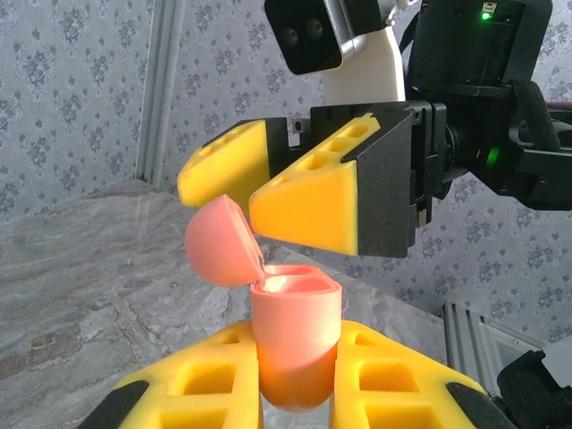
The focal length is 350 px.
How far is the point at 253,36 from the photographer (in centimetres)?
67.0

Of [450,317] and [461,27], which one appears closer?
[461,27]

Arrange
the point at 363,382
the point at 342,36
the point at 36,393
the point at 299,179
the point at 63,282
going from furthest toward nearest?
1. the point at 63,282
2. the point at 36,393
3. the point at 342,36
4. the point at 299,179
5. the point at 363,382

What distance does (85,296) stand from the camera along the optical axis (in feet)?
1.529

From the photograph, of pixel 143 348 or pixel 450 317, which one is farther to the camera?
pixel 450 317

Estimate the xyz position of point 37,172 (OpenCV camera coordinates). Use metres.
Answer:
(-0.407, -0.069, 0.571)

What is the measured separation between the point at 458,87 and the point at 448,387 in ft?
0.576

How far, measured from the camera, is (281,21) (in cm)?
15.6

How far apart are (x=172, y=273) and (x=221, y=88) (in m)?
0.398

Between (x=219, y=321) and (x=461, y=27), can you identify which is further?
(x=219, y=321)

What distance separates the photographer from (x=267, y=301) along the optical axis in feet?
0.240

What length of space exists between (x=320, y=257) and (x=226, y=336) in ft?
2.306

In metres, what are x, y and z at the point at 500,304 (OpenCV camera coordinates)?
(0.432, 0.179, 0.696)

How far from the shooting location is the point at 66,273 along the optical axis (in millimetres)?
490

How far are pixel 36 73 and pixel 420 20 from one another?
1.799 feet

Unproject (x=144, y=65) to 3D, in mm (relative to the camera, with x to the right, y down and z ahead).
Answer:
(-281, -299, 698)

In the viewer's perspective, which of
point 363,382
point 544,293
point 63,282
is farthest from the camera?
point 544,293

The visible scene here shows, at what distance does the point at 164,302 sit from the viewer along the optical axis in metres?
0.498

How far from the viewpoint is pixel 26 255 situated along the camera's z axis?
495 millimetres

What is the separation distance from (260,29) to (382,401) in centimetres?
71.8

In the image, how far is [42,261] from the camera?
0.494 meters

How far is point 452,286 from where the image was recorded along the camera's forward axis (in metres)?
0.711

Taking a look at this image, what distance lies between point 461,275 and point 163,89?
72.6 centimetres
